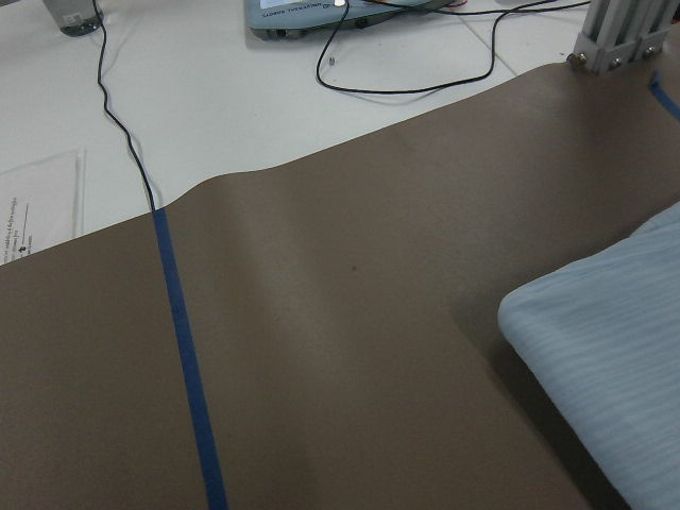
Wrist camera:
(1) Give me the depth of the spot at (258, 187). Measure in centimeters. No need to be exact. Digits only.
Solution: 38
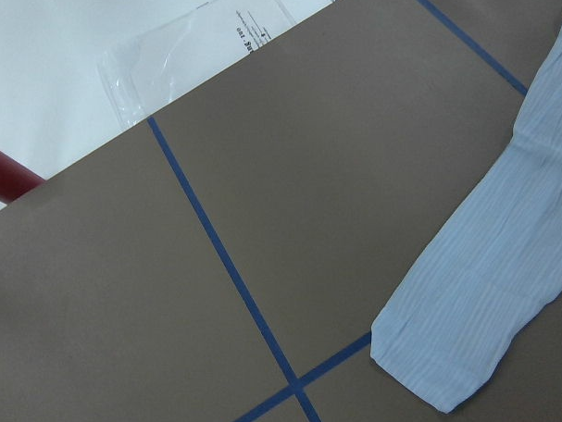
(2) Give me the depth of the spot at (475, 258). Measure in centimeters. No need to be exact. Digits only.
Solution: 45
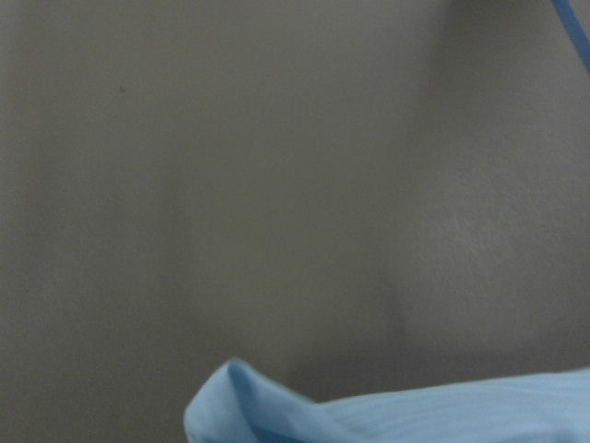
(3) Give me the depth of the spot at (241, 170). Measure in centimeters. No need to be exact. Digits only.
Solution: 26
